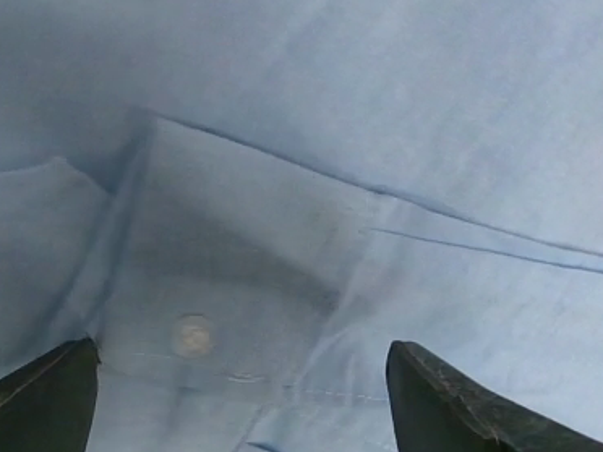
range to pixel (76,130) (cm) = 13
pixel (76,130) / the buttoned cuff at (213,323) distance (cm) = 5
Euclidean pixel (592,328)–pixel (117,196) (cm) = 14
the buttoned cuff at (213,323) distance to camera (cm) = 15
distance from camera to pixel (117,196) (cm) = 13
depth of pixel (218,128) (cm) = 13
